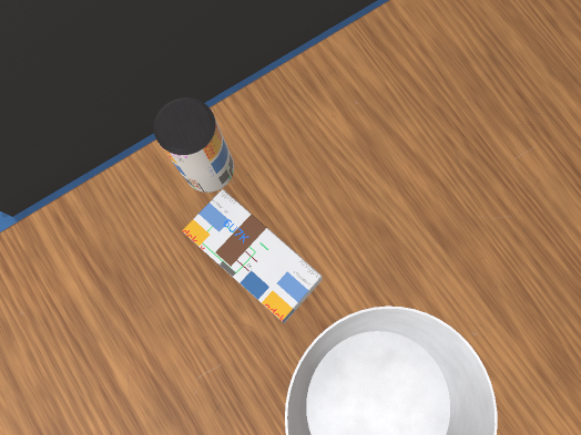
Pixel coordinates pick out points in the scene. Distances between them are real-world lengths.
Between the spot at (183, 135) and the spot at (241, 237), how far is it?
approximately 0.126 m
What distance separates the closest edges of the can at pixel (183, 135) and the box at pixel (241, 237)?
approximately 0.011 m
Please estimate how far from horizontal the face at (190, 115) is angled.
approximately 0°
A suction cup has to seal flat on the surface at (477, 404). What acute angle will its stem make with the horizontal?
approximately 5°
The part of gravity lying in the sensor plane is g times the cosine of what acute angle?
approximately 77°
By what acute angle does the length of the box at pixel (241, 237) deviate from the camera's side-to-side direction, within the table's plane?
approximately 42°
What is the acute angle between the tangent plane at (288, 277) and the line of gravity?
approximately 90°
